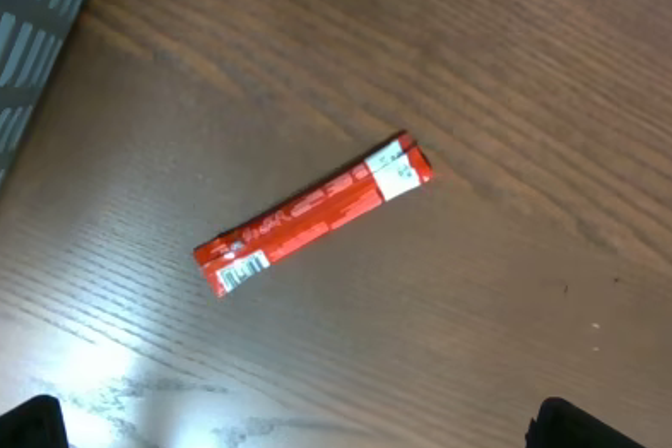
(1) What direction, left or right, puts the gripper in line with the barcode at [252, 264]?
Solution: Easy: left.
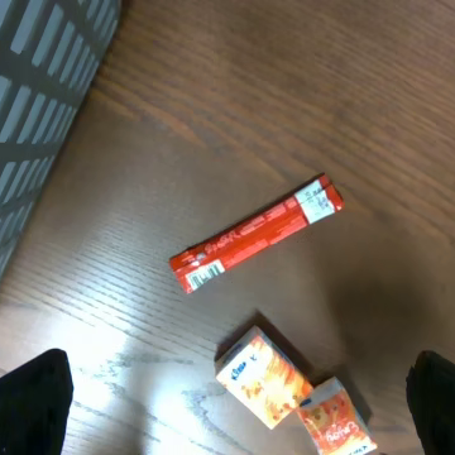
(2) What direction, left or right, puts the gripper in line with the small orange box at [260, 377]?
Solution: Easy: right.
